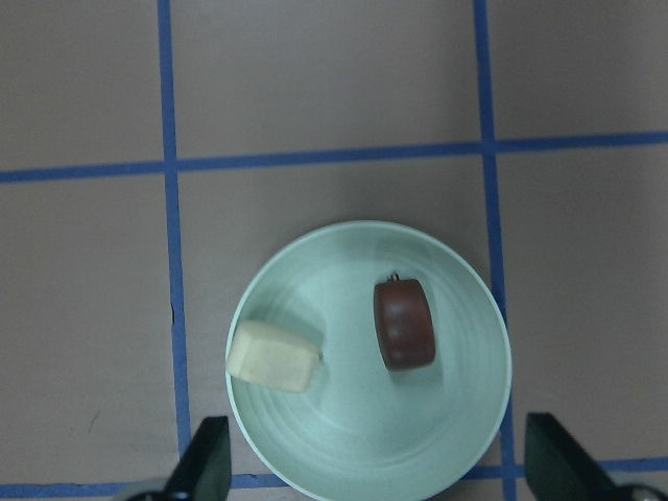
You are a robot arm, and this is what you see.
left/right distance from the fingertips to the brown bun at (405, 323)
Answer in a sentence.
For the fingers to line up with the brown bun at (405, 323), the hand should shift 3.3 cm to the right.
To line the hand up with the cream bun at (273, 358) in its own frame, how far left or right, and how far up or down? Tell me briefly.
Shift 5.4 cm to the left and 3.0 cm down.
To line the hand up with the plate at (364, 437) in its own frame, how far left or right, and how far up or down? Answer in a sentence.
The gripper should go 0.8 cm to the right and 10.3 cm down.
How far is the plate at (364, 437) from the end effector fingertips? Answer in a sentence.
The separation between the fingertips and the plate at (364, 437) measures 21.8 cm.
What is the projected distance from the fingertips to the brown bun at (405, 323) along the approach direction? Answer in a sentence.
The gripper's remaining advance to be level with the brown bun at (405, 323) is 16.1 cm.
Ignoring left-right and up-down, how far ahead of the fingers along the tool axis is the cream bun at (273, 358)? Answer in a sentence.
Moving straight along its axis, the tool tip reaches the level of the cream bun at (273, 358) after 15.9 cm.
